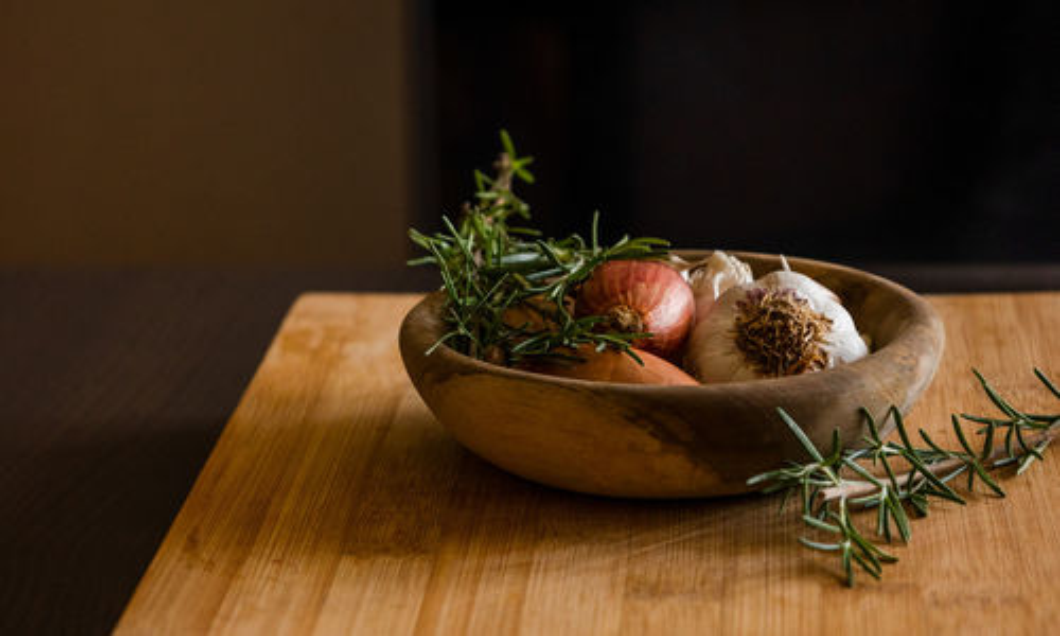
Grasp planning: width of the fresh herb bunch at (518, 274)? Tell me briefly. Looks like 2.8 inches.
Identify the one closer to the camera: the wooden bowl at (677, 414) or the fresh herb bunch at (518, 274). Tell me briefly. It looks like the wooden bowl is nearer.
